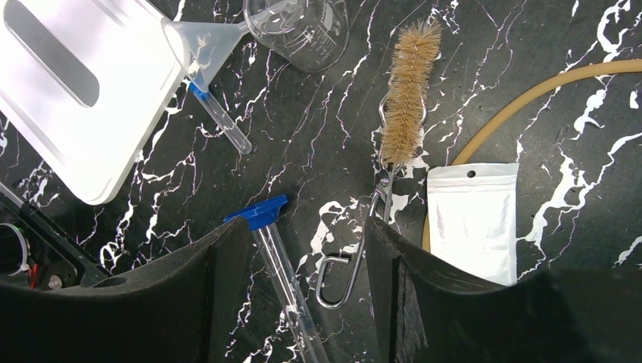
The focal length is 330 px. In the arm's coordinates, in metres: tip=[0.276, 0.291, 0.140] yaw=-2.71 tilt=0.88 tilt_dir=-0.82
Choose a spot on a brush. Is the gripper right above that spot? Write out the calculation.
Brush: at (416, 53)
Where the gripper would land: (364, 198)
Offset right in the image: about 0.043 m
Offset up in the image: about 0.098 m
Image right, in the arm's axes = (cos(yaw), sin(yaw)) = (cos(-2.71), sin(-2.71)) = (-0.908, -0.418)
Image up, in the arm's axes = (-sin(yaw), cos(yaw)) = (0.418, -0.908)
Move = offset right * image right + offset up * image up = 0.043 * (-0.908, -0.418) + 0.098 * (0.418, -0.908) = (0.002, -0.107) m
Target = tip + move = (0.276, 0.291) + (0.002, -0.107) = (0.278, 0.184) m
Distance to move = sqrt(0.002^2 + (-0.107)^2) = 0.107 m
Lined up (within 0.02 m)? 0.107 >= 0.02, so no
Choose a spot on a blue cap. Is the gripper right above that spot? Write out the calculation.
Blue cap: at (261, 213)
Where the gripper would land: (364, 198)
Offset right in the image: about -0.069 m
Offset up in the image: about -0.009 m
Image right, in the arm's axes = (cos(yaw), sin(yaw)) = (cos(-2.71), sin(-2.71)) = (-0.908, -0.418)
Image up, in the arm's axes = (-sin(yaw), cos(yaw)) = (0.418, -0.908)
Move = offset right * image right + offset up * image up = -0.069 * (-0.908, -0.418) + (-0.009) * (0.418, -0.908) = (0.059, 0.037) m
Target = tip + move = (0.276, 0.291) + (0.059, 0.037) = (0.335, 0.328) m
Distance to move = sqrt(0.059^2 + 0.037^2) = 0.070 m
Lined up (within 0.02 m)? 0.070 >= 0.02, so no
